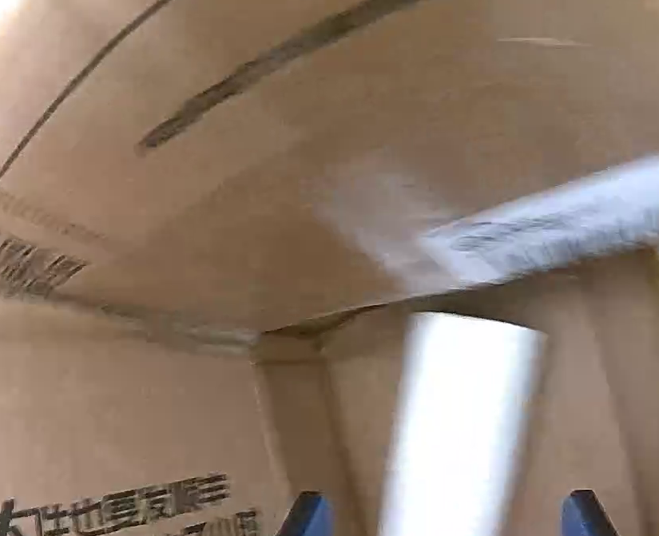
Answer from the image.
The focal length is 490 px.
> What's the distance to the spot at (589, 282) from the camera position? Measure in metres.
About 0.161 m from the camera.
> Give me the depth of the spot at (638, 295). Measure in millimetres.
151 mm or so.
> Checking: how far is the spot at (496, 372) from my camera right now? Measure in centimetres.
Looks like 15.2 cm.
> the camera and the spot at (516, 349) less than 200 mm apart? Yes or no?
yes
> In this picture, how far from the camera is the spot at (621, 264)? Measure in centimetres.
It's roughly 15.6 cm from the lens.
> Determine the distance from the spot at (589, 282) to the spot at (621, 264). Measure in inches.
Roughly 0.5 in.
